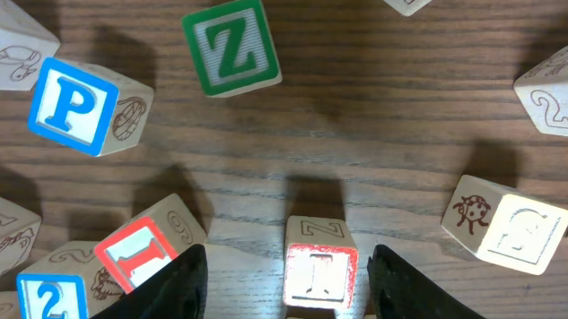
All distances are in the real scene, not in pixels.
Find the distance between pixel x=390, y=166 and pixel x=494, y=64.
6.6 cm.

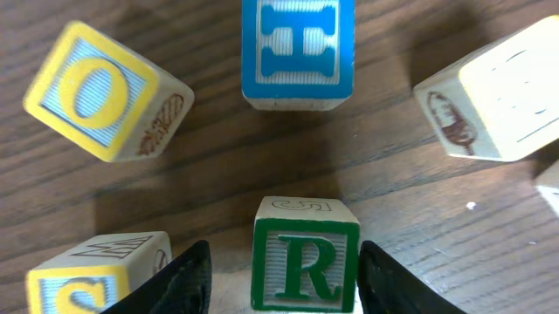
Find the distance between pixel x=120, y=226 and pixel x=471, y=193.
13.7 cm.

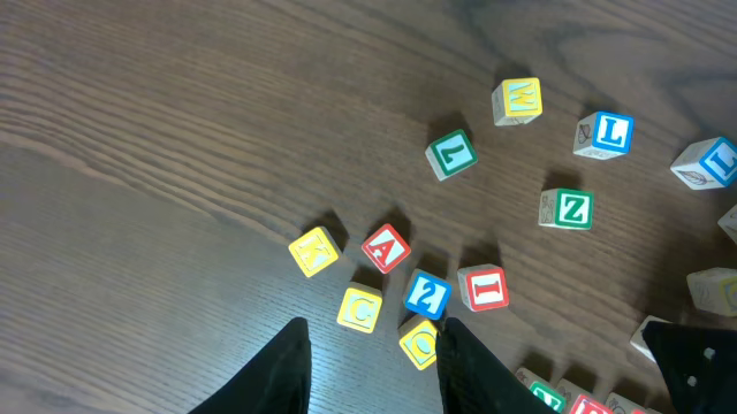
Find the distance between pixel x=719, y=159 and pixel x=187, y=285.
45.3 cm.

